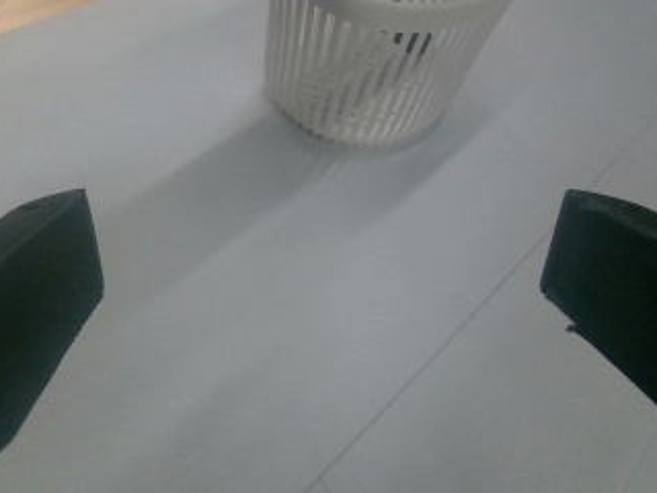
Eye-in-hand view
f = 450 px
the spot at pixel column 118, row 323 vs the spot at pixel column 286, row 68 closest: the spot at pixel column 118, row 323
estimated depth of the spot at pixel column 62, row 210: 7.1cm
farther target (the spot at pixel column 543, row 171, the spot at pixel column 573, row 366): the spot at pixel column 543, row 171
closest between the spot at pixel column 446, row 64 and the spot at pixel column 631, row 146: the spot at pixel column 446, row 64
